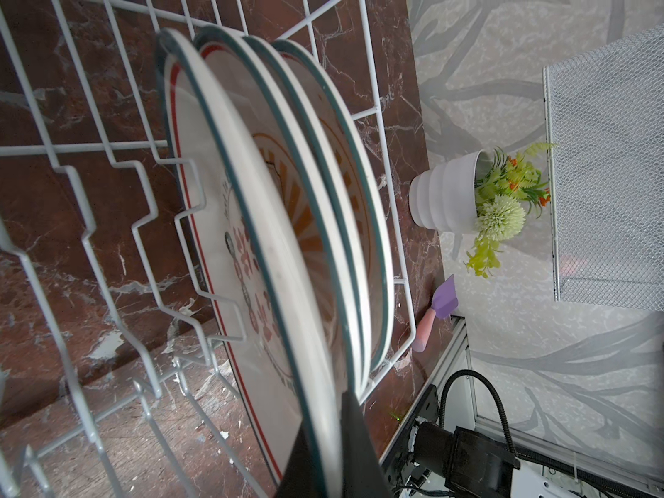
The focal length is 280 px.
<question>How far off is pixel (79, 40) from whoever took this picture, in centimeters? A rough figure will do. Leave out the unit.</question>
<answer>18</answer>
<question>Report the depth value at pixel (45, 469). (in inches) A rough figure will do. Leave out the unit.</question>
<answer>7</answer>
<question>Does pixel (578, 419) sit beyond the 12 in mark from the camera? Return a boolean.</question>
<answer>True</answer>
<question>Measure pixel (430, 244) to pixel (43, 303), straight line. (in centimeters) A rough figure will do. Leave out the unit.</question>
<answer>55</answer>
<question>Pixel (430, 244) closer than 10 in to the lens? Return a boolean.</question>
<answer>False</answer>
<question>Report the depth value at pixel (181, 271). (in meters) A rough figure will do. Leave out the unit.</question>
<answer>0.23</answer>
